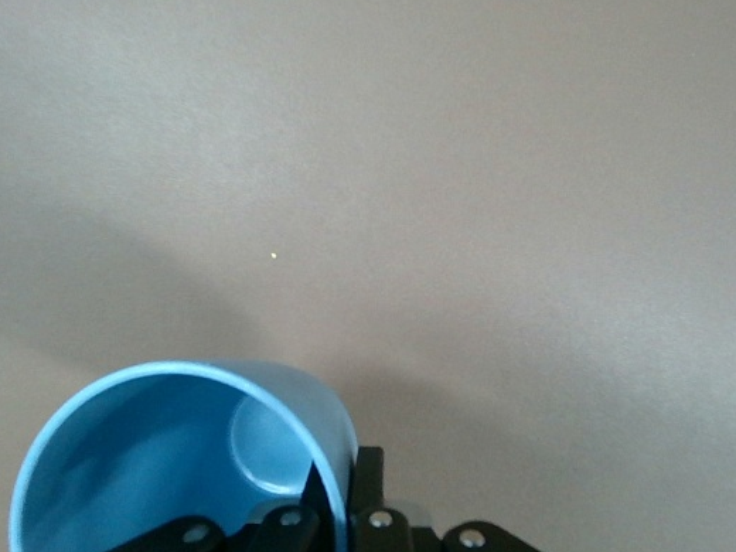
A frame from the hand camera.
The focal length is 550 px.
**Question:** How big is the depth gap between pixel (463, 78) and the cup near (174, 479)? Roughly is fine.
**Answer:** Looks like 10 cm.

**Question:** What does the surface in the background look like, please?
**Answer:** Plain, smooth and greyish-beige

**Question:** So how far is the cup near (174, 479) from pixel (463, 78)? Roughly is fine.
**Answer:** It's about 23 cm.

**Question:** So is pixel (690, 147) further from the camera than 17 cm, would you say?
**Answer:** Yes.

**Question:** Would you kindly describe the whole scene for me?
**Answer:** A light blue cup is tilted so that its open mouth and empty-looking inside are visible at the lower left, with the black jaws of a gripper holding its side. Behind it is a plain greyish-beige surface with soft shadows and a tiny pale speck. Nothing else is in view.

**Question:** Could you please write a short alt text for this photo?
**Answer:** A blue cup held by a black gripper over a plain greyish-beige surface.

